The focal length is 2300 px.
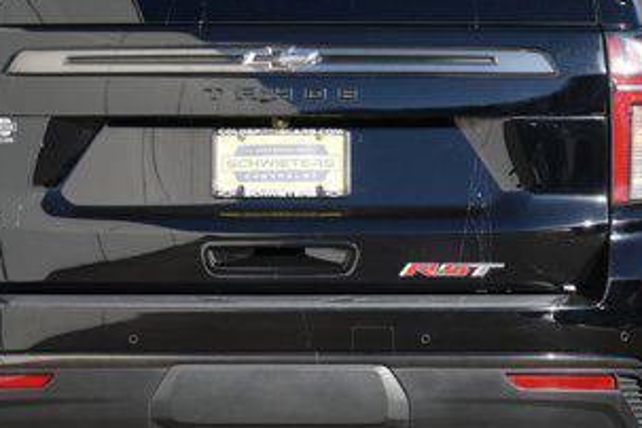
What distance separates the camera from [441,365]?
5433 millimetres

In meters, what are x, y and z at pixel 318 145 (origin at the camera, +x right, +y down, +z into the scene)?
(-0.01, -0.16, 5.51)

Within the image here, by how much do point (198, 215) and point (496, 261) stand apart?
716mm

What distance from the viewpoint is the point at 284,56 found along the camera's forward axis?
218 inches

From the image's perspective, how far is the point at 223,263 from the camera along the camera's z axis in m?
5.46

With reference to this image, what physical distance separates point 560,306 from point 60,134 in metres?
1.26

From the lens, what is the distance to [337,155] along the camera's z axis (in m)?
5.51

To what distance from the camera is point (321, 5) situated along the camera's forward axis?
5.64 metres

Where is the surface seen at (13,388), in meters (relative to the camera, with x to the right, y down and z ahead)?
(-0.73, 0.42, 5.46)

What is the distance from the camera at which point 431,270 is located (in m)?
5.45

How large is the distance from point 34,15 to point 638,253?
157cm

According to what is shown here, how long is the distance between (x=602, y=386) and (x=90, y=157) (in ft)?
4.40

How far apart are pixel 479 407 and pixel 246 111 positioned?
2.94ft

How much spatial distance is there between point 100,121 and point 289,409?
826 millimetres

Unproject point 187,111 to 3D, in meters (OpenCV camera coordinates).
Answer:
(-0.32, -0.25, 5.49)

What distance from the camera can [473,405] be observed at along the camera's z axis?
17.9ft

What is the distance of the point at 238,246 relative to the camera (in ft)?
17.9

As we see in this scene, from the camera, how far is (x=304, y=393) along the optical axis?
542 cm
